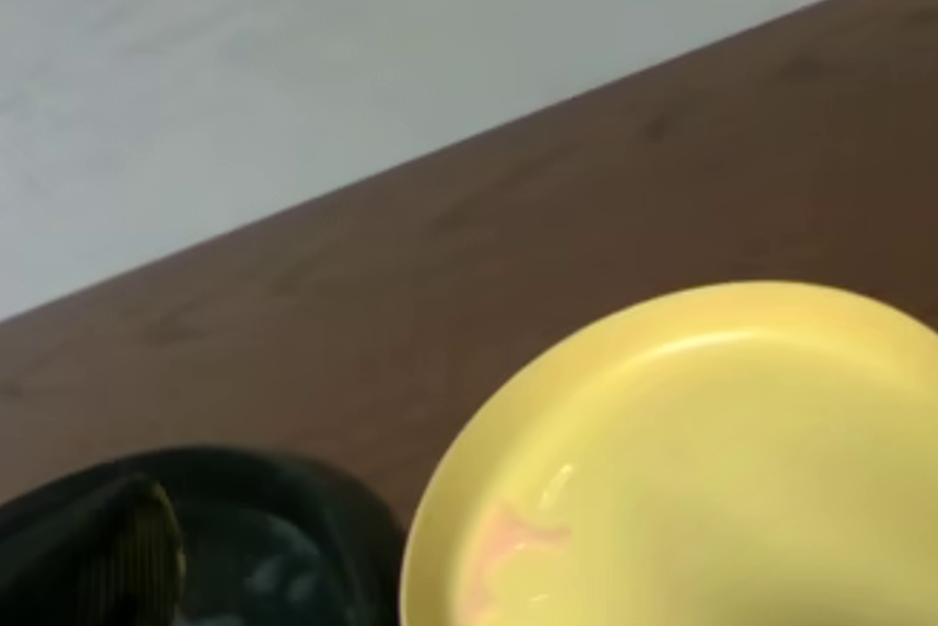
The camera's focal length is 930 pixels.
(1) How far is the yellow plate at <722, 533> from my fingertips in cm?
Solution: Estimated at 21 centimeters.
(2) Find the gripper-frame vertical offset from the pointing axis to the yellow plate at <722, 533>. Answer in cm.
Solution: The gripper should go 15 centimeters down.
